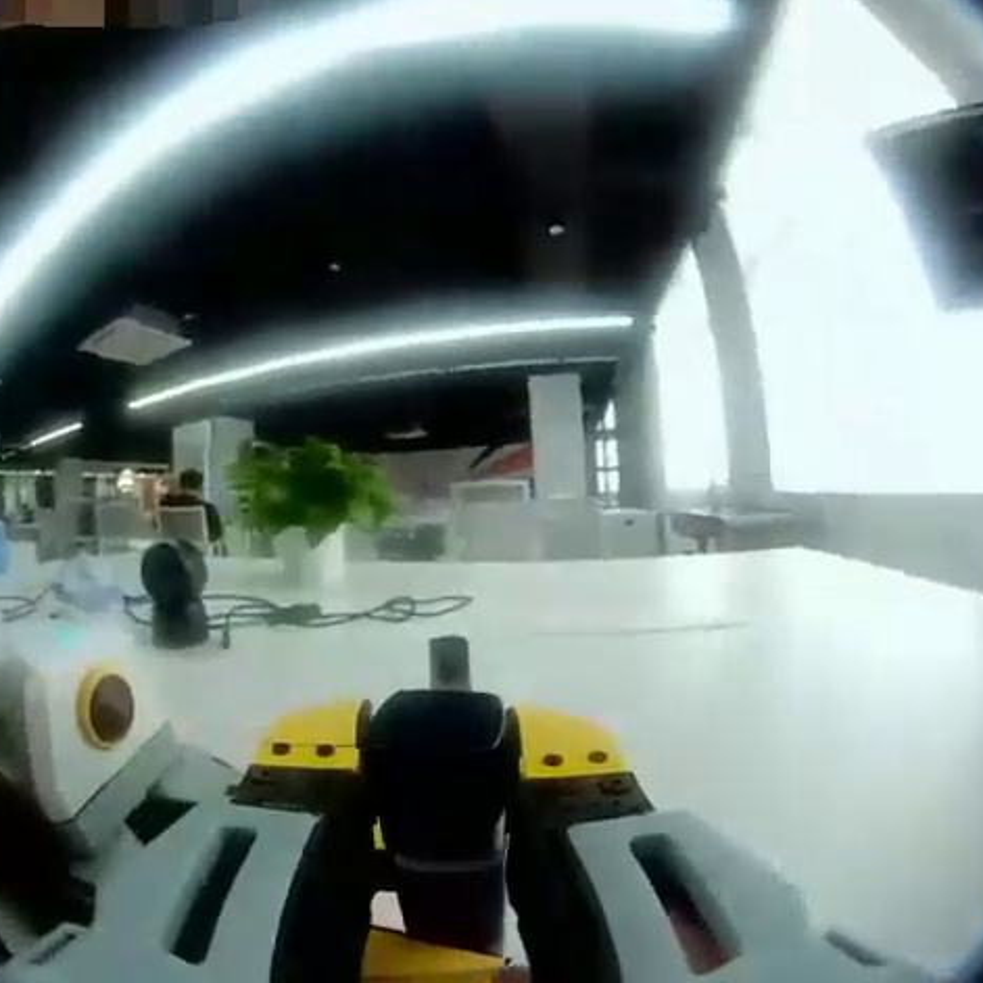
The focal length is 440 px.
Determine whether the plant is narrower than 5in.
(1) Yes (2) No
2
